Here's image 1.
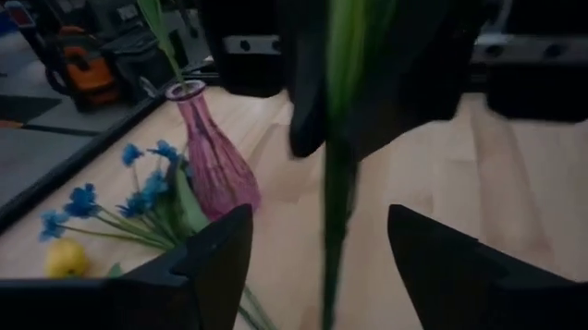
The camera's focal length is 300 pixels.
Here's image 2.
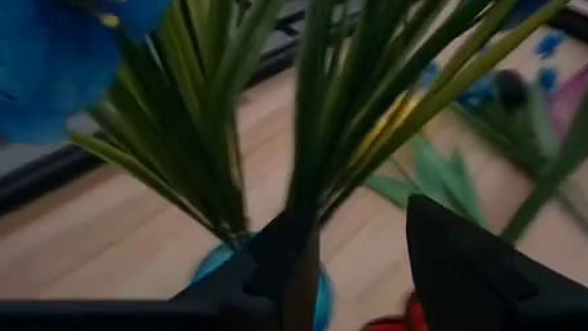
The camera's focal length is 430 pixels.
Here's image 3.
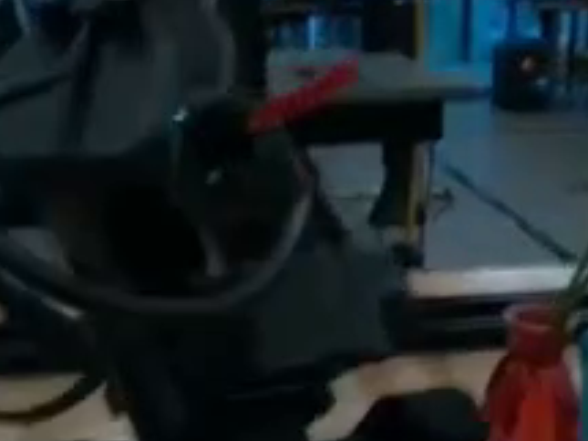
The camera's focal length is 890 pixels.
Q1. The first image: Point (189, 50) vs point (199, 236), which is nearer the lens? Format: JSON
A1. {"answer": "point (199, 236)"}

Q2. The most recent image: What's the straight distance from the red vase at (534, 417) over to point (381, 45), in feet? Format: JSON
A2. {"answer_ft": 3.6}

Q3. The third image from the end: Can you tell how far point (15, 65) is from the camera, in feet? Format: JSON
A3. {"answer_ft": 12.5}

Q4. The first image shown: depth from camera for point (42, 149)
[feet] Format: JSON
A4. {"answer_ft": 7.1}

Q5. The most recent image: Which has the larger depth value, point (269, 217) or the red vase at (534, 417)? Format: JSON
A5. {"answer": "red vase at (534, 417)"}

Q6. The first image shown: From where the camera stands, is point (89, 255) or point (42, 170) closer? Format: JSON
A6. {"answer": "point (89, 255)"}

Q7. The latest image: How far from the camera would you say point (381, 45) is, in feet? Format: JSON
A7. {"answer_ft": 4.8}

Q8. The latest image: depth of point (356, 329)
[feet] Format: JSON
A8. {"answer_ft": 0.9}

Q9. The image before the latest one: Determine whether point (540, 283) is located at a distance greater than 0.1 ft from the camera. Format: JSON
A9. {"answer": true}

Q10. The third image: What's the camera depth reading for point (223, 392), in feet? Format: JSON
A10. {"answer_ft": 0.9}

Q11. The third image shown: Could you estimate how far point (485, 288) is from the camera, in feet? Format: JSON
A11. {"answer_ft": 2.6}

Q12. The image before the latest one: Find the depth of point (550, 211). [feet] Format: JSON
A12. {"answer_ft": 1.2}

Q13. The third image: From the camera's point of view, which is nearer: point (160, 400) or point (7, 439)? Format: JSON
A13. {"answer": "point (160, 400)"}

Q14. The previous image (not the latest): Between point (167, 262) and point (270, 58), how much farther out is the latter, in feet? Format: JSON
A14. {"answer_ft": 0.5}

